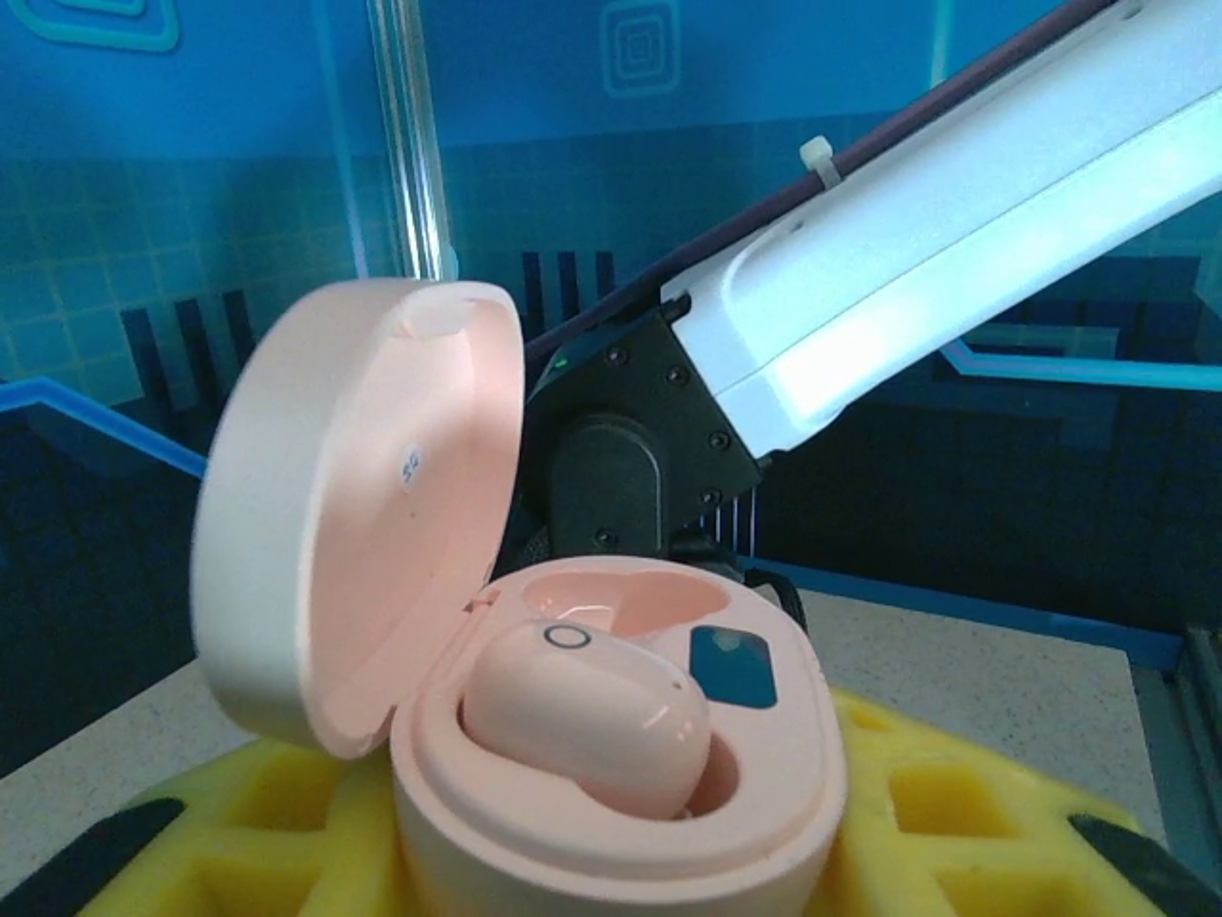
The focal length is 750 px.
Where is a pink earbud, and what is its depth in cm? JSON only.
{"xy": [569, 702], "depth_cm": 6.4}
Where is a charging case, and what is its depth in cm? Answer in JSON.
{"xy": [308, 440], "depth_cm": 6.2}
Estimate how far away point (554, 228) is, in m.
0.740
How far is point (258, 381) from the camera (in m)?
0.065
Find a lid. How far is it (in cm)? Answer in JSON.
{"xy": [308, 553], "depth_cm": 6.0}
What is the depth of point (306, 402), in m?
0.064
